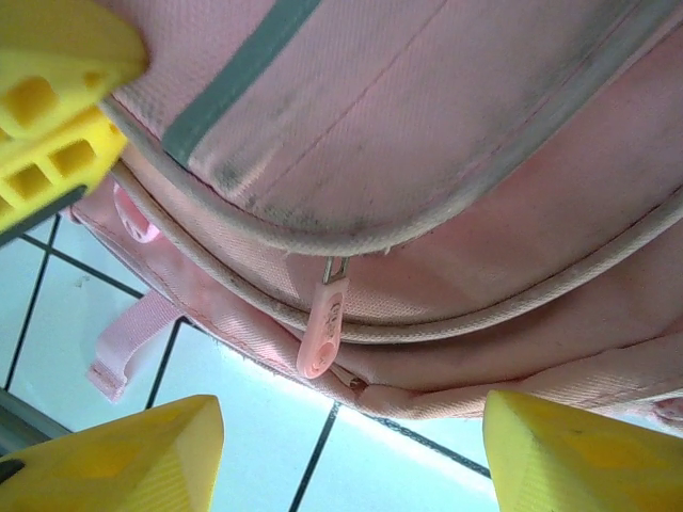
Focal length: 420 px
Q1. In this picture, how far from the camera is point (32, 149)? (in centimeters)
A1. Approximately 9.4 centimeters.

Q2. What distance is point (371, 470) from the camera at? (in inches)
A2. Point (371, 470) sits about 8.3 inches away.

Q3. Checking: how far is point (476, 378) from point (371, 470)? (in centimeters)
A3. 11.4 centimeters or so.

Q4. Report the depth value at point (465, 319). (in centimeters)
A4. Roughly 11.7 centimeters from the viewpoint.

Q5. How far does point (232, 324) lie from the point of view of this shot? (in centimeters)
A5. It's 15.5 centimeters away.

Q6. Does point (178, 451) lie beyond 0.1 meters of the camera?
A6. No.

